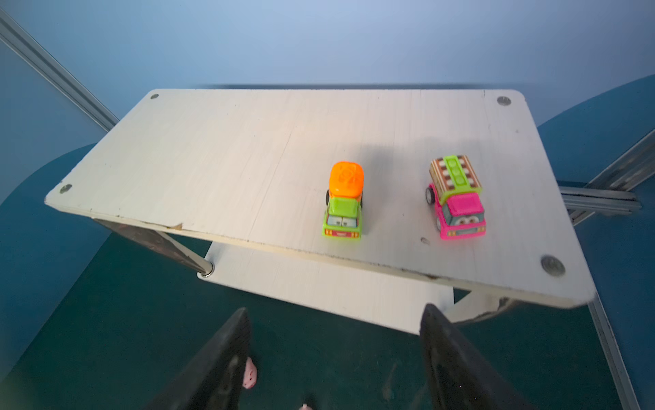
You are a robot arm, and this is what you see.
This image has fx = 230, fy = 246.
(1) As seen by the hand camera, should the hand move up or down to line up on the pink truck at column 459, row 202?
Solution: up
(2) From this vantage point, how far off is the pink truck at column 459, row 202? (Unit: m) Roughly is fine.
Solution: 0.15
(3) how far do my fingers have to go to hit the orange-domed truck at column 343, row 201, each way
(Unit: m) Roughly is fine. Use signs: + is left and up and forward.
Solution: -0.01, 0.01, 0.08
